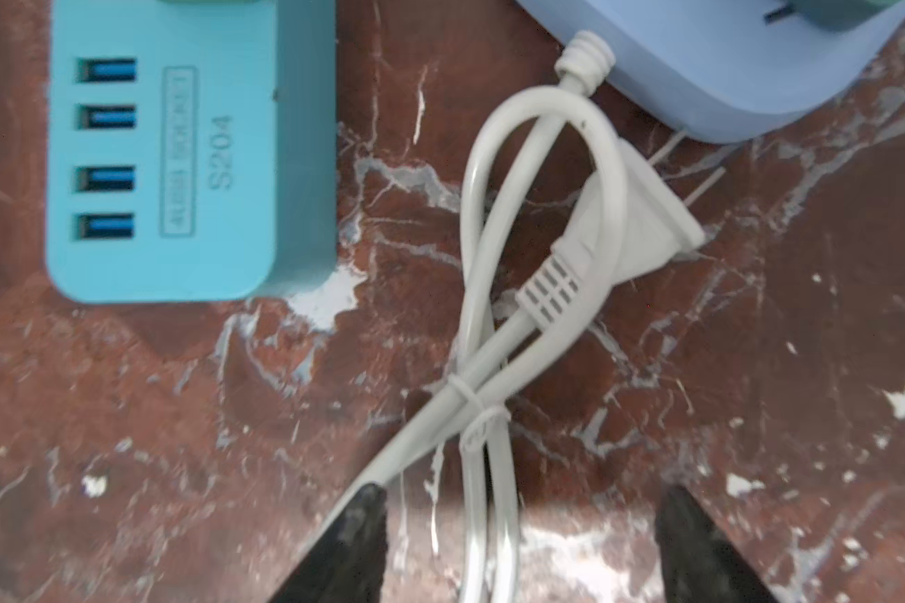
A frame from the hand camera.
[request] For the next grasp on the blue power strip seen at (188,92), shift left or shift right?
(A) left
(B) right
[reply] (A) left
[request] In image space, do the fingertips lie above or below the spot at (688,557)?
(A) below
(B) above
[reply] (B) above
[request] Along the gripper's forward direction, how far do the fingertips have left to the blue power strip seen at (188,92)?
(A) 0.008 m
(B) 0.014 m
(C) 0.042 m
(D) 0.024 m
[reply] (C) 0.042 m
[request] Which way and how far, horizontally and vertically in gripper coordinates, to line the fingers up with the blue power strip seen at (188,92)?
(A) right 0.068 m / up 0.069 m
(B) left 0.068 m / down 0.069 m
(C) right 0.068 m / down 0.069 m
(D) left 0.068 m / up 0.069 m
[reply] (D) left 0.068 m / up 0.069 m
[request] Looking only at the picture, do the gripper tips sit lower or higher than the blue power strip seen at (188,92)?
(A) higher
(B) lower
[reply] (B) lower
